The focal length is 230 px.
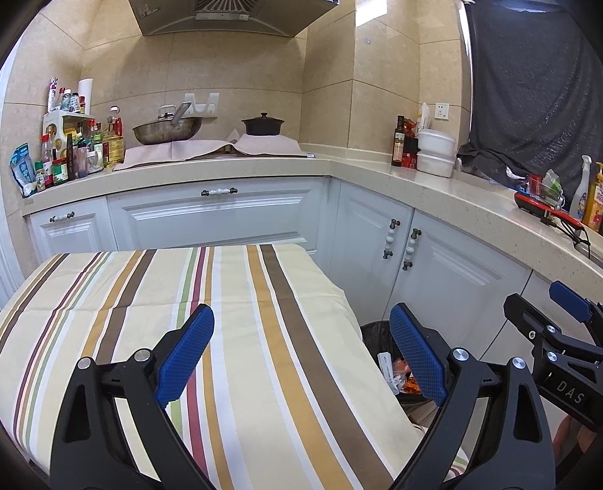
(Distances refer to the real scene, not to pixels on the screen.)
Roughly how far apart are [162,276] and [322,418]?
37.8cm

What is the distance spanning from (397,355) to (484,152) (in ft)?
2.864

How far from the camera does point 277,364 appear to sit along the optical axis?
258mm

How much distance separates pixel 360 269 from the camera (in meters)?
0.784

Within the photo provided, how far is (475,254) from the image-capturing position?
1.314ft

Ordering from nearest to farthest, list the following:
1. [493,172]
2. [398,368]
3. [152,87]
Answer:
[398,368], [493,172], [152,87]

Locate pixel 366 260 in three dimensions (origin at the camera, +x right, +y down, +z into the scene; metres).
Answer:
(0.214, 0.051, 0.755)

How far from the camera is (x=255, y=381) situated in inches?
9.11

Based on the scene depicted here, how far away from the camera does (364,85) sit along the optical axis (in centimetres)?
81.9

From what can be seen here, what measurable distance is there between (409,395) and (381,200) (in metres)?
0.528

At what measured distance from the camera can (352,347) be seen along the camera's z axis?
28.7 centimetres

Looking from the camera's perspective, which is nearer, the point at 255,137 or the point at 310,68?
the point at 255,137

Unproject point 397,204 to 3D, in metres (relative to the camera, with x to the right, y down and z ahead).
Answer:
(0.259, -0.109, 0.591)

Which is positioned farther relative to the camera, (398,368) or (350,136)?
(350,136)

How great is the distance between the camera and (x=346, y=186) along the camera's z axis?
0.791m

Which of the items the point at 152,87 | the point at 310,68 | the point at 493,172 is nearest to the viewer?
the point at 493,172

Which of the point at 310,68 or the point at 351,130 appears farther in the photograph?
the point at 310,68

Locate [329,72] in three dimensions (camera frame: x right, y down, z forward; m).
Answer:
(0.137, -0.844, 0.912)

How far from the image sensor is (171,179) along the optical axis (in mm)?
612

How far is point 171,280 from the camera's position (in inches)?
15.39

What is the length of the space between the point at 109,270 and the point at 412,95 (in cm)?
140.3

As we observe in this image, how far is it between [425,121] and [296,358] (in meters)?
1.134

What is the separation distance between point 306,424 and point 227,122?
4.272 feet
